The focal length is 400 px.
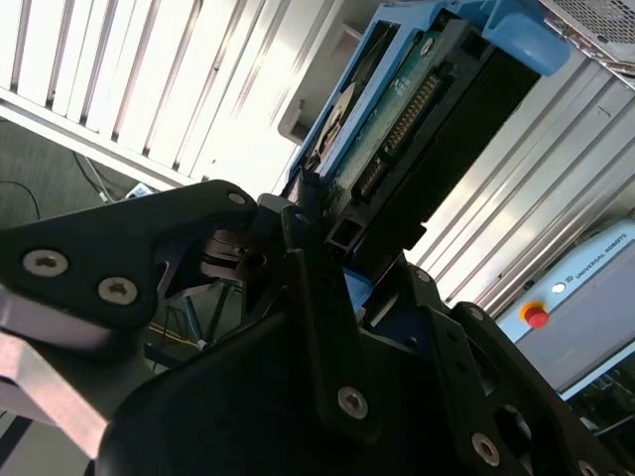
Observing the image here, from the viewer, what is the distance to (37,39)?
432 millimetres

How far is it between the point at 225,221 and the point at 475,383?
70 mm

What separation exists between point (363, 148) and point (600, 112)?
0.479m

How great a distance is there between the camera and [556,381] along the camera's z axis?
65.0 cm

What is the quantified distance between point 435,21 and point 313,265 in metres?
0.083

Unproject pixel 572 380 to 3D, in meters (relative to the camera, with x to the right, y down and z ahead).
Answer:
(0.428, 0.240, 0.648)

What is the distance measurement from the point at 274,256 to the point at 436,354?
5.2 centimetres

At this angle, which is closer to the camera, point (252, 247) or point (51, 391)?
point (51, 391)

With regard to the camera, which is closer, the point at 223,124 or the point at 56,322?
the point at 56,322

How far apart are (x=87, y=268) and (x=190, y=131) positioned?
450 mm

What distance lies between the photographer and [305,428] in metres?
0.063

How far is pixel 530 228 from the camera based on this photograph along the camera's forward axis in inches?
21.29

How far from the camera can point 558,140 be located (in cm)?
47.8

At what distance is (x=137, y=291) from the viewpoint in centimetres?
7.0

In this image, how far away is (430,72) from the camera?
10.2 centimetres

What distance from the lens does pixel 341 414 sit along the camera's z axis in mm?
62

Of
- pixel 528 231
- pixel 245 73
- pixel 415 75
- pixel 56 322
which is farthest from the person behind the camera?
pixel 528 231

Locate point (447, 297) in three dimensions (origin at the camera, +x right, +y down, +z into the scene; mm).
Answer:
(203, 95, 603)

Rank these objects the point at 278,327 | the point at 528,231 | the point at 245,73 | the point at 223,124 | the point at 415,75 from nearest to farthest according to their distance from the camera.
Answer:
the point at 278,327 < the point at 415,75 < the point at 245,73 < the point at 223,124 < the point at 528,231

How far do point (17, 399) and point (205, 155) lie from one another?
45.1cm

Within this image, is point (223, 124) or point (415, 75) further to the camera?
point (223, 124)

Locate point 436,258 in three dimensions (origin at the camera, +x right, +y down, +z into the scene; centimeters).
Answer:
(17.4, 3.2, 56.9)

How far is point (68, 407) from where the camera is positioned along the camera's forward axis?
61 mm
